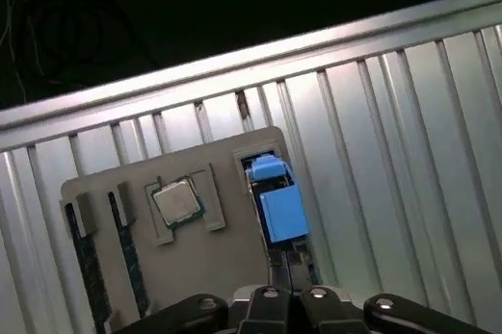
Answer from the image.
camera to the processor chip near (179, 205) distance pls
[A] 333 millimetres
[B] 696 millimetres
[A] 333 millimetres
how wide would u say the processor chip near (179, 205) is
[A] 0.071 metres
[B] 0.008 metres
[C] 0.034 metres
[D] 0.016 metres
[C] 0.034 metres
